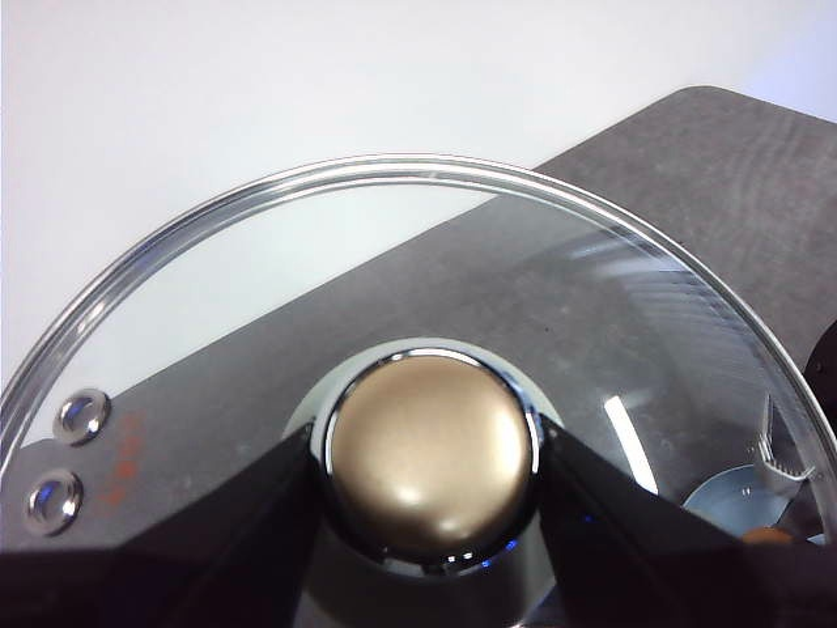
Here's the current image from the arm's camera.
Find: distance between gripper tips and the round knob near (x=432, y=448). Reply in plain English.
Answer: 1.3 inches in a straight line.
